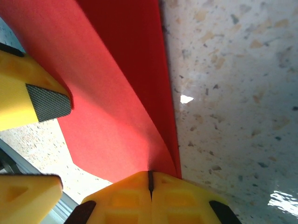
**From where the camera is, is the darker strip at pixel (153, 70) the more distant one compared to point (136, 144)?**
nope

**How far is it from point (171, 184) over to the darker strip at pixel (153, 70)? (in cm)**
around 4.6 cm

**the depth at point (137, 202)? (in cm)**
around 7.1 cm

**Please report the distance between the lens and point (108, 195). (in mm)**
around 67 mm

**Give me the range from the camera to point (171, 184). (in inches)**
around 2.9 in

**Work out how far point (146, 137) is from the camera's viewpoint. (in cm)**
around 8.1 cm

